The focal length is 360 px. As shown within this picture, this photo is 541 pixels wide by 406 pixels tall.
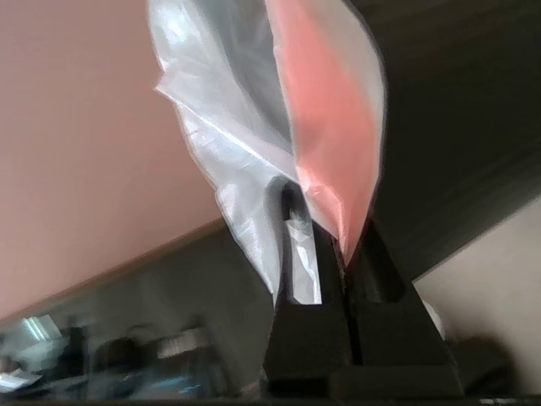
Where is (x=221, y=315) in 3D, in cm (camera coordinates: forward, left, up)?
(73.0, 9.6, -22.3)

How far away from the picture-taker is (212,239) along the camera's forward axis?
0.857 meters

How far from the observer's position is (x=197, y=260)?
827mm

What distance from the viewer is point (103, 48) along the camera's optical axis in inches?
25.96

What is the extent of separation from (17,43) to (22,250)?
365mm

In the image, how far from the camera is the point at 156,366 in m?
0.635

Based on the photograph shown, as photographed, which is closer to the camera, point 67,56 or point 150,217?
point 67,56

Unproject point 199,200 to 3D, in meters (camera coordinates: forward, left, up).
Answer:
(0.808, 0.153, 0.006)

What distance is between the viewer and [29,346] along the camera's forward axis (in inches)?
26.04

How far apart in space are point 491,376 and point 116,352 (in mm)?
588

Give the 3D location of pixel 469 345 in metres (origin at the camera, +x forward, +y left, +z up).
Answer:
(0.501, -0.289, -0.207)

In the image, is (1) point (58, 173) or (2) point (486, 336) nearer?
(2) point (486, 336)

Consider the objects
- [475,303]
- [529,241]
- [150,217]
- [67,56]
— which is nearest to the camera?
[529,241]

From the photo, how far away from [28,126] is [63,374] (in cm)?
42.3

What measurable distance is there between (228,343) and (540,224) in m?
0.538

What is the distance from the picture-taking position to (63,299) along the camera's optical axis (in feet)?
2.462

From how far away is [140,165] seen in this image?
0.744m

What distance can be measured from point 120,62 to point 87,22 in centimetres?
7.6

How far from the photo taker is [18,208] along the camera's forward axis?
693 mm

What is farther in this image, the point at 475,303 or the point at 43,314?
the point at 43,314

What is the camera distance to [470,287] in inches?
20.45

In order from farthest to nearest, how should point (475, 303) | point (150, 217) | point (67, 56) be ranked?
point (150, 217) > point (67, 56) > point (475, 303)

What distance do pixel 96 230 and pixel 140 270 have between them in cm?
12.1
